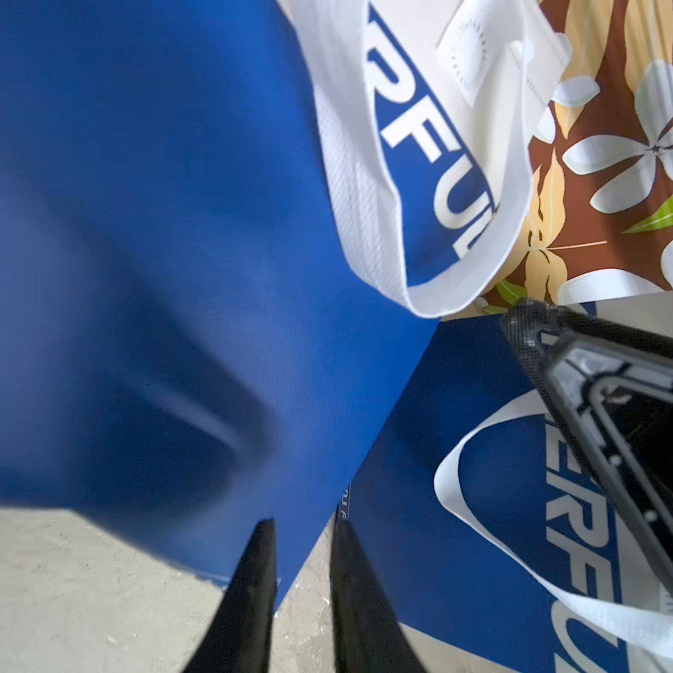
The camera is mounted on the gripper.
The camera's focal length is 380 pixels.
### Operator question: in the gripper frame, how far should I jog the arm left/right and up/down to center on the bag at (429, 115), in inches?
Right 1.6 in, then up 3.6 in

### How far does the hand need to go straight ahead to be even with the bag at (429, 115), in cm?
Approx. 8.5 cm

